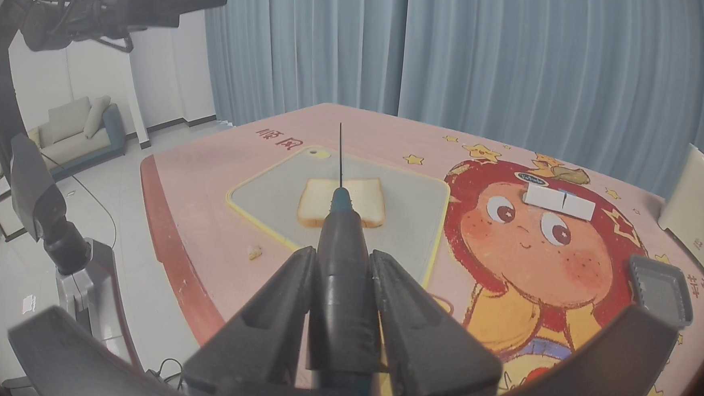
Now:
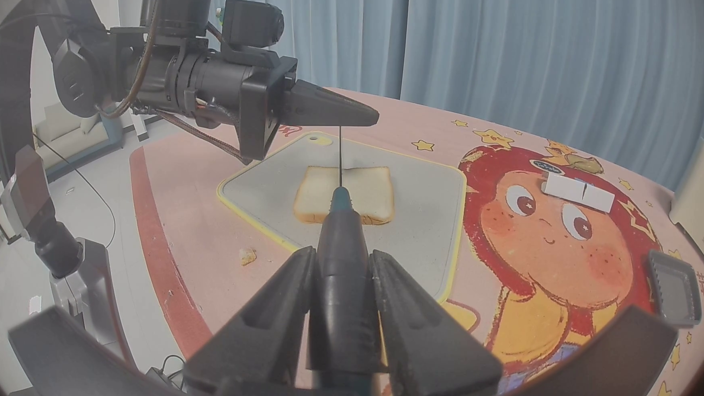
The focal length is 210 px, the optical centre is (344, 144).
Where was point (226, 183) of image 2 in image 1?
[234, 190]
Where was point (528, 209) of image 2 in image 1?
[507, 217]
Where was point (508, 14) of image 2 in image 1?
[501, 32]
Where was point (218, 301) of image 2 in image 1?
[228, 289]
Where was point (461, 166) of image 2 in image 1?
[446, 178]
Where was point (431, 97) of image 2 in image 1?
[427, 113]
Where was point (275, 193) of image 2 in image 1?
[278, 200]
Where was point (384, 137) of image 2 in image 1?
[378, 151]
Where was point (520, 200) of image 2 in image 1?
[500, 208]
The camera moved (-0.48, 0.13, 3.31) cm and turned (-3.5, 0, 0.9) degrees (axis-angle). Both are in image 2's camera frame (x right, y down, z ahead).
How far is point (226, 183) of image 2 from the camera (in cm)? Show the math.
Same point in image 1: (234, 190)
Lens distortion: too large to triangulate
Depth by eye ≈ 23.4 cm
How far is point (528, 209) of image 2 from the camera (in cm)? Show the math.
Same point in image 1: (507, 217)
Lens distortion: too large to triangulate
Depth by eye ≈ 18.6 cm
